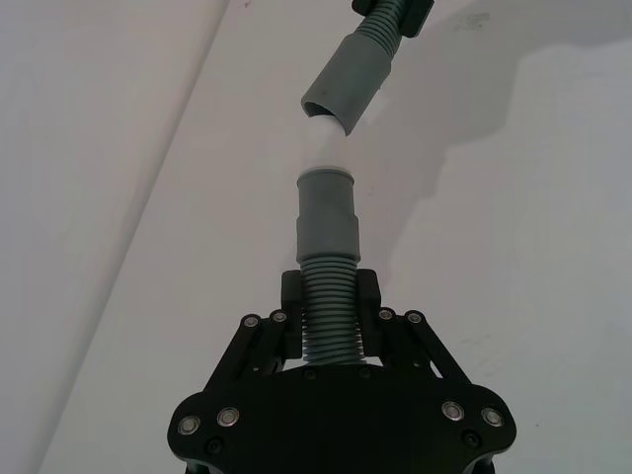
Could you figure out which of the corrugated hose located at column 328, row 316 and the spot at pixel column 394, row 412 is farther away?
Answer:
The more distant is the corrugated hose located at column 328, row 316.
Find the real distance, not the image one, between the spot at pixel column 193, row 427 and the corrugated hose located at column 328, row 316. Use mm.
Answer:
Approximately 63 mm.
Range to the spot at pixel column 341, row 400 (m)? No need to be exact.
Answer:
It's roughly 0.10 m from the lens.
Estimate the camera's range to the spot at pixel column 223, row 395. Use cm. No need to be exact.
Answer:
Somewhere near 11 cm.
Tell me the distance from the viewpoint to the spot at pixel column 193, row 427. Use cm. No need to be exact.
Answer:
Its depth is about 10 cm.
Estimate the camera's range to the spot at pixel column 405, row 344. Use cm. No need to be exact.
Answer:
Approximately 13 cm.
